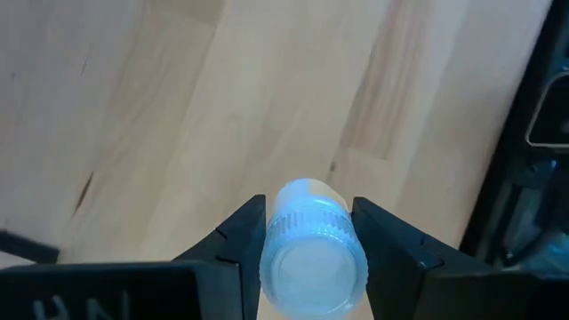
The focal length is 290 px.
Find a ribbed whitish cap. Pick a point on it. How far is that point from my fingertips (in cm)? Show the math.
Where the fingertips would meet: at (314, 213), depth ≈ 11.0 cm
Ribbed whitish cap: at (313, 269), depth ≈ 7.9 cm
Forward = object depth − fingertip depth = 7.9 − 11.0 = -3.1 cm
Right of the fingertips ≈ -0.3 cm
Down from the fingertips ≈ 1.0 cm
Distance = √(forward² + right² + down²) = √((-3.1)² + (-0.3)² + 1.0²) = 3.3 cm
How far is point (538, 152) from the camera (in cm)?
15.9
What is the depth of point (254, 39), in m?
0.174
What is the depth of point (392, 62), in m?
0.176
